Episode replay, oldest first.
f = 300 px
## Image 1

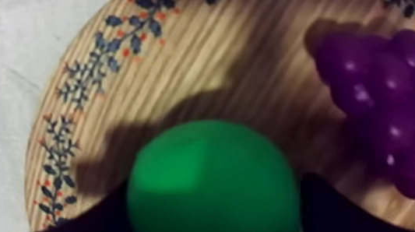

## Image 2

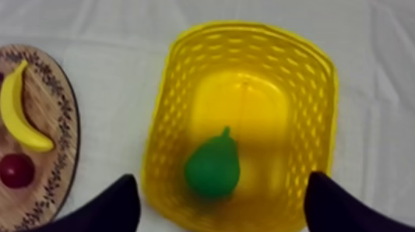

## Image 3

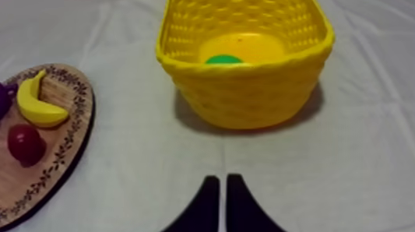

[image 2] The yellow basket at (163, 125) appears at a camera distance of 30.9 centimeters.
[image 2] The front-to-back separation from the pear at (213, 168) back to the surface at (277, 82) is 6.2 centimeters.
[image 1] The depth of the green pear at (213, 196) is 8.5 centimeters.
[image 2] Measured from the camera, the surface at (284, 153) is 36.5 centimeters away.
